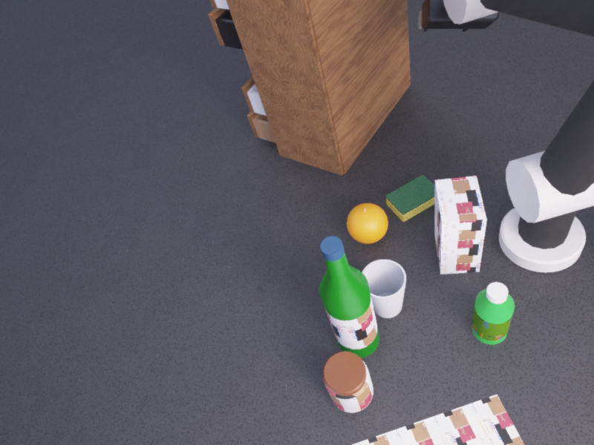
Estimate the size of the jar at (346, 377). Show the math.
Physical size ≈ 10.4 cm
Edge pixels: (338, 352), (357, 411)
Size in the image = √((357 - 338)² + (411 - 352)²) = 62 px
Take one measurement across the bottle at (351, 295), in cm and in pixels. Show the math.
Physical size ≈ 7.1 cm
Edge pixels: (323, 301), (369, 292)
Size in the image = √((369 - 323)² + (301 - 292)²) = 47 px
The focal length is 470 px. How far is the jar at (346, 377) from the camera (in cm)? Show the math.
Depth = focal length × physical size / size in the image = 470 × 10.4 / 62 = 78.8 cm
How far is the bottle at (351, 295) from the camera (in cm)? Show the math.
Depth = focal length × physical size / size in the image = 470 × 7.1 / 47 = 71.0 cm
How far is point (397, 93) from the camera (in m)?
1.22
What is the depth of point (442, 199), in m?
0.81
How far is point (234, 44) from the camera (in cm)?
102.1
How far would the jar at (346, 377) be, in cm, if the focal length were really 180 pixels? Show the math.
Depth = focal length × physical size / size in the image = 180 × 10.4 / 62 = 30.2 cm
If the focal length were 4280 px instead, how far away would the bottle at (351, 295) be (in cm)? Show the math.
Depth = focal length × physical size / size in the image = 4280 × 7.1 / 47 = 646.6 cm
